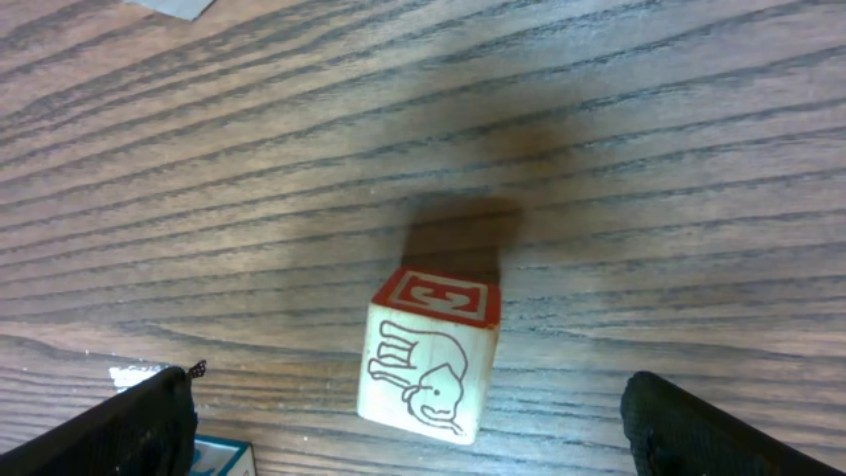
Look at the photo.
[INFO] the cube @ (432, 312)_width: 29 mm.
